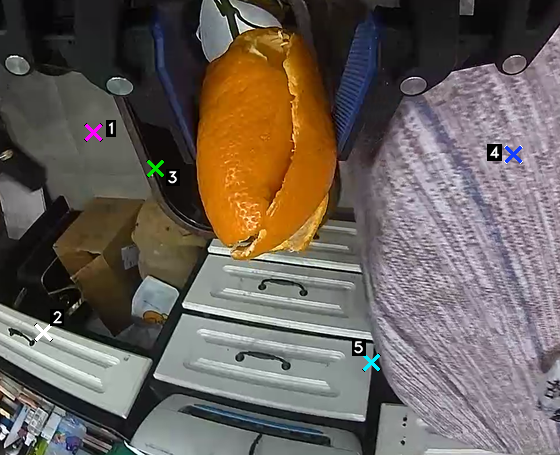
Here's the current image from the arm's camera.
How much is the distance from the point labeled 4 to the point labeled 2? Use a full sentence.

A straight line from the point labeled 4 to the point labeled 2 would be 97.6 centimeters long.

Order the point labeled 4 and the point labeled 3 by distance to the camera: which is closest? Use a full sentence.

The point labeled 4 and the point labeled 3 differ in depth, and the closer of them is the point labeled 4.

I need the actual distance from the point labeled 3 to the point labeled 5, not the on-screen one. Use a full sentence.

The segment joining the point labeled 3 and the point labeled 5 has a length of 54.1 centimeters.

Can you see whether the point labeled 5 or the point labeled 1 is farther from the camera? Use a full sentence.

Of the point labeled 5 and the point labeled 1, the one sitting further away is the point labeled 1.

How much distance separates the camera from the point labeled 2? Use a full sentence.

The point labeled 2 lies at roughly 73.5 centimeters from the camera.

